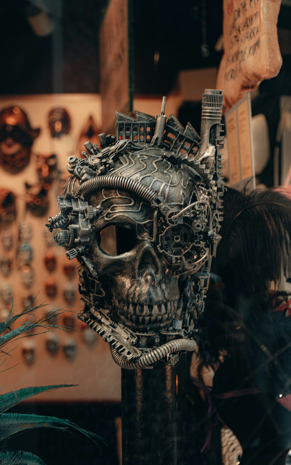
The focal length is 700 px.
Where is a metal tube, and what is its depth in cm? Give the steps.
Location: (210, 115)
Opposite edges: (201, 154), (215, 89)
Size in the image = √((215 - 201)² + (154 - 89)²) = 66 px
Real size ≈ 8.0 cm
Distance from the camera = focal length × real size / size in the image = 700 × 8.0 / 66 = 84.8 cm
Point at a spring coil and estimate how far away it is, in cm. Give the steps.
Location: (154, 354)
Opposite edges: (117, 363), (195, 343)
Size in the image = √((195 - 117)² + (363 - 343)²) = 81 px
Real size ≈ 8.9 cm
Distance from the camera = focal length × real size / size in the image = 700 × 8.9 / 81 = 76.9 cm
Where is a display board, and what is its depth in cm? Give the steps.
Location: (240, 145)
Opposite edges: (239, 101), (242, 188)
Size in the image = √((242 - 239)² + (188 - 101)²) = 87 px
Real size ≈ 12.0 cm
Distance from the camera = focal length × real size / size in the image = 700 × 12.0 / 87 = 96.6 cm
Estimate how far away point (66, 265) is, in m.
1.01
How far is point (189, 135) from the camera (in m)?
0.83
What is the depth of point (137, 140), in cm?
82.9
